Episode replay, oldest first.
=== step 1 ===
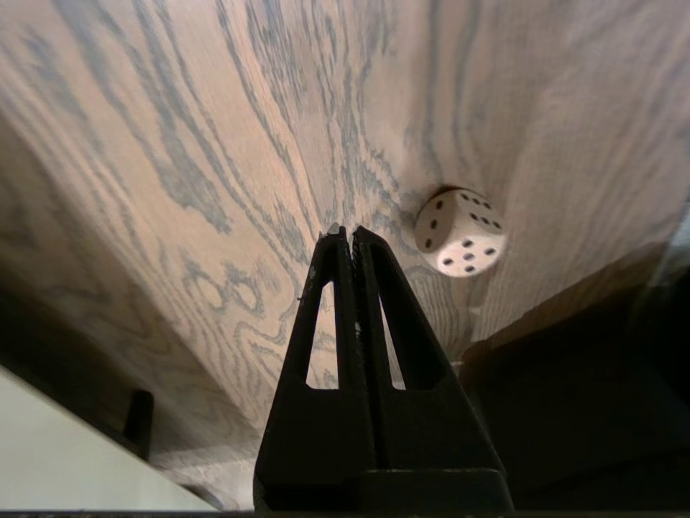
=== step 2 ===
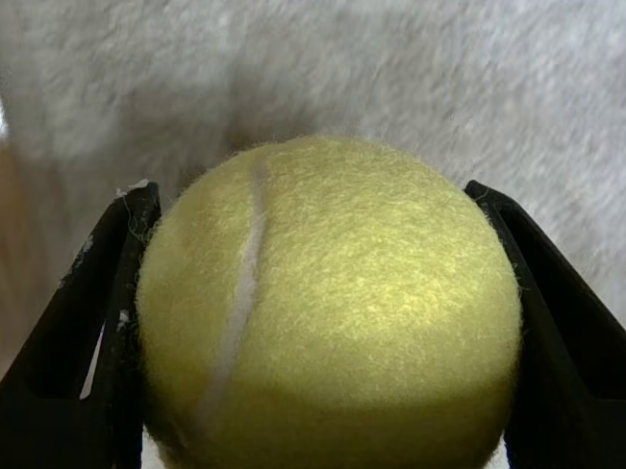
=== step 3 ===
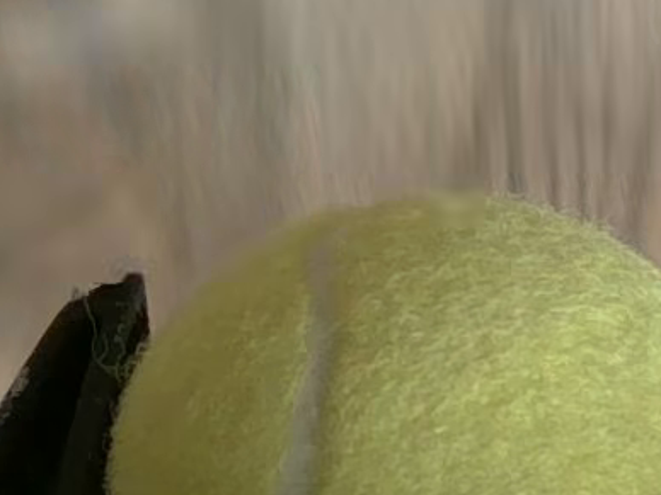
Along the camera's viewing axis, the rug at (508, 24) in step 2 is 213 mm out.
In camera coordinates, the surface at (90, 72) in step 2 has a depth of 178 mm.
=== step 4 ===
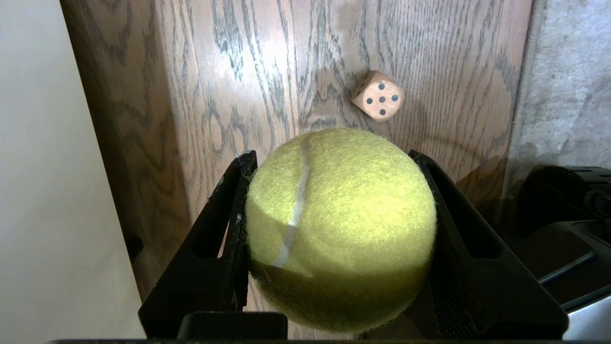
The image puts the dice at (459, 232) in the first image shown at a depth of 332 mm.
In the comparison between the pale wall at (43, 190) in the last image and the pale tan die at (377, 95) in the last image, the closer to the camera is the pale wall.
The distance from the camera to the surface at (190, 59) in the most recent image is 399 mm.
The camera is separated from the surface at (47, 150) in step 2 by 182 mm.
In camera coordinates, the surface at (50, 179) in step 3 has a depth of 298 mm.
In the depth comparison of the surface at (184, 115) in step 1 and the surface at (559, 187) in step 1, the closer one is the surface at (184, 115) in step 1.
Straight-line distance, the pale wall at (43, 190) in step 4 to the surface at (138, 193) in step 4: 226 mm.
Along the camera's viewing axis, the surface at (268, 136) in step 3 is 311 mm out.
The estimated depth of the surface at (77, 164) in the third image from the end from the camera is 186 mm.
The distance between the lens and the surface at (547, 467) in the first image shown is 441 mm.
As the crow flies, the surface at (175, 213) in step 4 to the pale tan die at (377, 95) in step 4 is 350 mm.
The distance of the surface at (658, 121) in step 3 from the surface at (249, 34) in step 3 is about 133 mm.
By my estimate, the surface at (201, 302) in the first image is 434 mm from the camera.
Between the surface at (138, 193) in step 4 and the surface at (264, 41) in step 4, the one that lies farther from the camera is the surface at (138, 193) in step 4.
